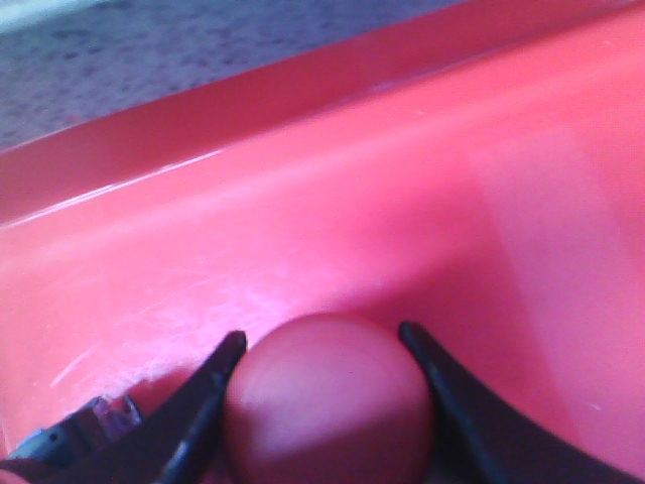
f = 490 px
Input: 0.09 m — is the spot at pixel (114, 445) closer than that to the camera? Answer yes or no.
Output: yes
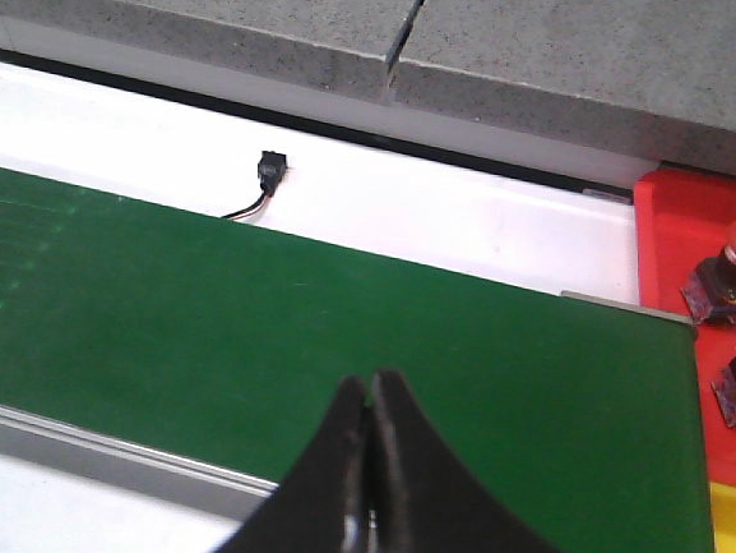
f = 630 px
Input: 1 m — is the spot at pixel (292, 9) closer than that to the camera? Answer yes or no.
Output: yes
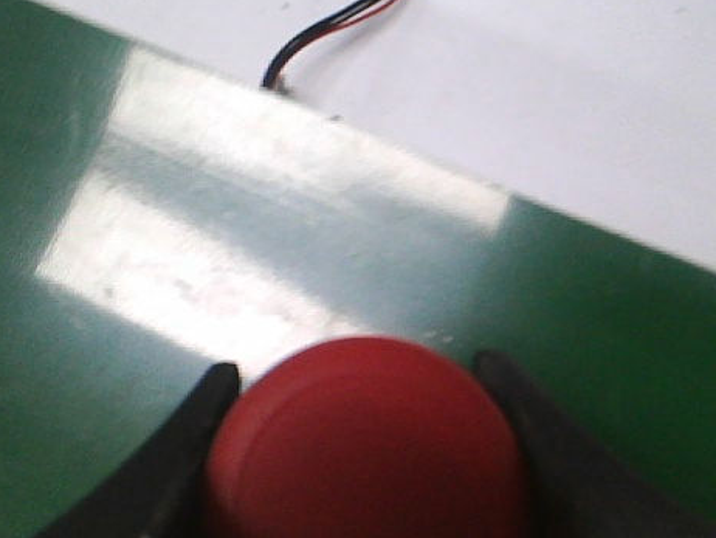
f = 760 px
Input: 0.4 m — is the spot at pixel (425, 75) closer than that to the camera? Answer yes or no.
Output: yes
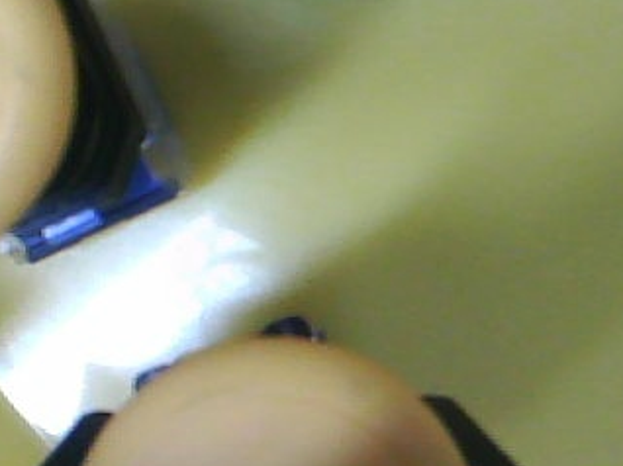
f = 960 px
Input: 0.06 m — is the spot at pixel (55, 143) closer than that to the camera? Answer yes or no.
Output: no
